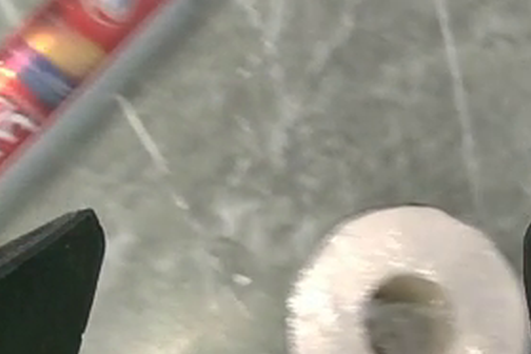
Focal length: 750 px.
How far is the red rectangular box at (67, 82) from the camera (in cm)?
40.7
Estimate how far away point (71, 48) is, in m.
0.408
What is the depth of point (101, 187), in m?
0.426
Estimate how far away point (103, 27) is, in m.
0.411
